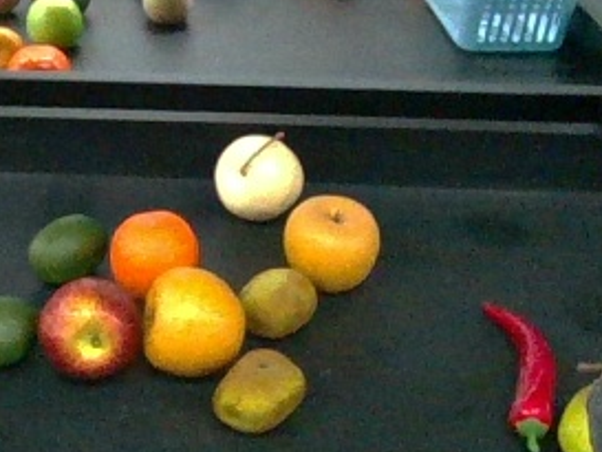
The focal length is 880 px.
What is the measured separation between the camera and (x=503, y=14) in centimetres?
150.5

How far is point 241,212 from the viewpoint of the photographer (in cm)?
93.5

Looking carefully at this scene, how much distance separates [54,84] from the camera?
1.091 m

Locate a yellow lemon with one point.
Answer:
(581,431)

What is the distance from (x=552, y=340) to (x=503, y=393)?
9.7 centimetres

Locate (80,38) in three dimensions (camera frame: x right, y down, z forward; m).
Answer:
(-0.375, -0.320, 1.453)

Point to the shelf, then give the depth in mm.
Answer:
[415,325], 814 mm

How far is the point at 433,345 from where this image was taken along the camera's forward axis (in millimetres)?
792

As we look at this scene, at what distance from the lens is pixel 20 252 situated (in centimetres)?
85.9

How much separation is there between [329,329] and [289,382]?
12.2 centimetres

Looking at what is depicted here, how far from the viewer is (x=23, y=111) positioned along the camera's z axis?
97.9 centimetres

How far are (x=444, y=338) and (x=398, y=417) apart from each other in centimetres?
11.7

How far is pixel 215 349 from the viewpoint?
2.294ft

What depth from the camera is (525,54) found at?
1547 millimetres

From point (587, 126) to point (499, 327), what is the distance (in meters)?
0.348

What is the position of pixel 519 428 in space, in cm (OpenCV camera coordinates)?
(16.1, 15.3, 70.1)
